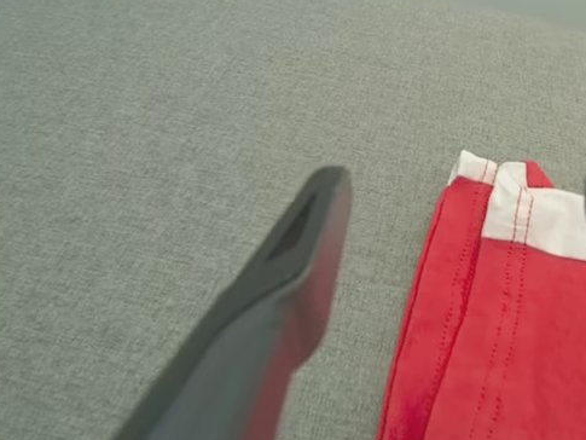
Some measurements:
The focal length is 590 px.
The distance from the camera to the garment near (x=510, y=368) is 18 centimeters.
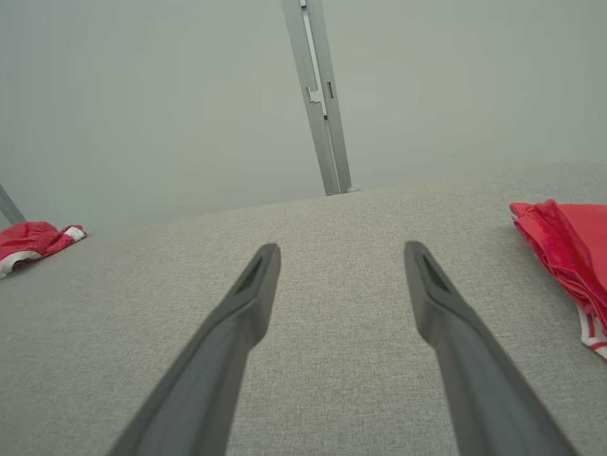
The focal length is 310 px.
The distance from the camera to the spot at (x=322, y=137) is 72 centimeters.
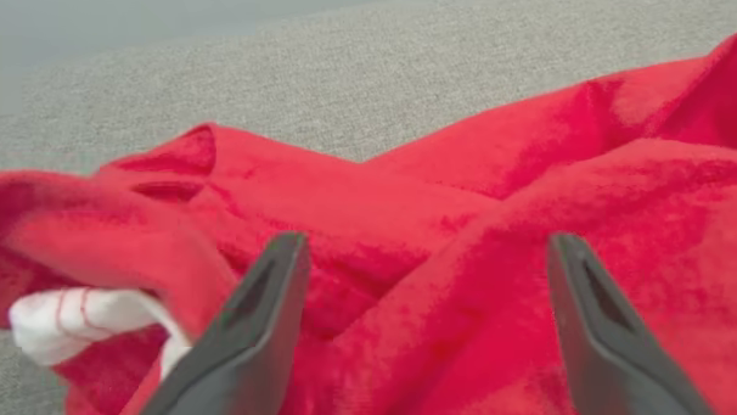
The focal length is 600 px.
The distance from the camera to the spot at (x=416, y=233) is 15 centimeters.
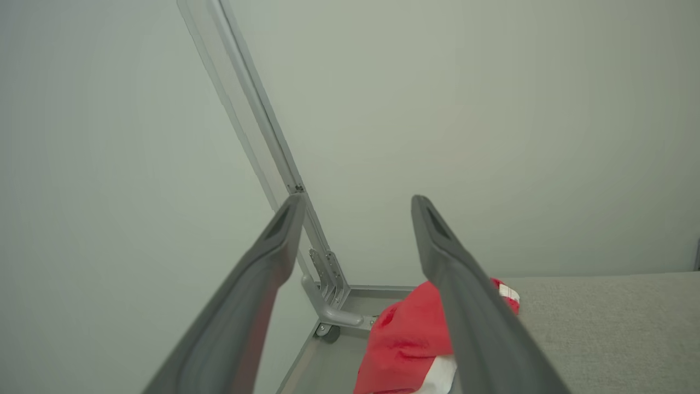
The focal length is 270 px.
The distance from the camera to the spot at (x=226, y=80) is 55 centimeters.
